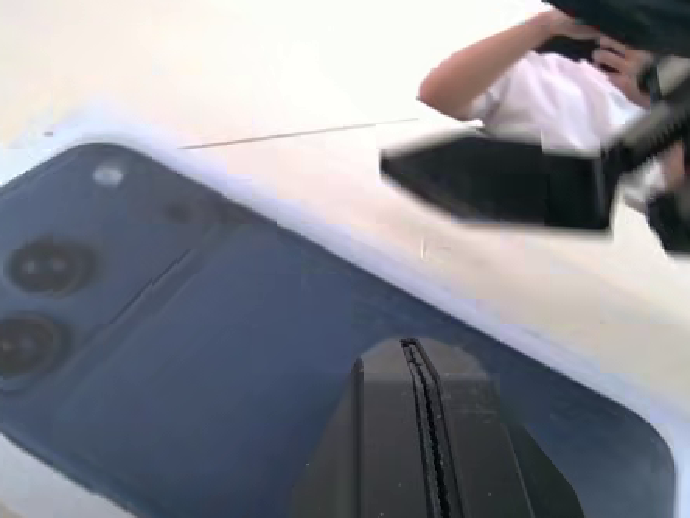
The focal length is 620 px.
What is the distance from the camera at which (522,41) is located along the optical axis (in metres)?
0.92

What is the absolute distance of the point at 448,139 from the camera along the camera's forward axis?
0.16 m

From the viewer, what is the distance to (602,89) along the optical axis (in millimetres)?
947

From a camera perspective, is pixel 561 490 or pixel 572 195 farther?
pixel 572 195

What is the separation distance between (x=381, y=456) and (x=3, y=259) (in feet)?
0.33

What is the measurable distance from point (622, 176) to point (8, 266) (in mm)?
151

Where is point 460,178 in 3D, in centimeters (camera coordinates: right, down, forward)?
(2.9, -2.0, 15.6)

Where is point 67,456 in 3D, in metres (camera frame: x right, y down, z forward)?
(-0.047, 0.033, 0.101)

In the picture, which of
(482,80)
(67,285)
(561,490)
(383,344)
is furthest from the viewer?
(482,80)

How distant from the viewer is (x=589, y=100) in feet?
3.12

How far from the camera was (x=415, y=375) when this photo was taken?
0.257 feet

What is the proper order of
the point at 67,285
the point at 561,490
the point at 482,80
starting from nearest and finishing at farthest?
the point at 561,490
the point at 67,285
the point at 482,80

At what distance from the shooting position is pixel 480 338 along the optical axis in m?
0.16

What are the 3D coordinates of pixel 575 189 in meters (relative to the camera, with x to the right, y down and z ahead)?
(0.062, -0.019, 0.165)

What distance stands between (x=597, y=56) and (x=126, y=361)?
944mm

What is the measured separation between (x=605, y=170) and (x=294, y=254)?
0.288ft

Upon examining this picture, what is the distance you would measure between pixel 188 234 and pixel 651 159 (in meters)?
0.12

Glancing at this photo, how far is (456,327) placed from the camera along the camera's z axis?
0.16 m

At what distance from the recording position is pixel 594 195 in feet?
0.54

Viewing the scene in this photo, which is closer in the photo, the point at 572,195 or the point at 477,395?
the point at 477,395

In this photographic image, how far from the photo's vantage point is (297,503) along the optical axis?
62 mm

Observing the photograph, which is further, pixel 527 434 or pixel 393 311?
pixel 393 311
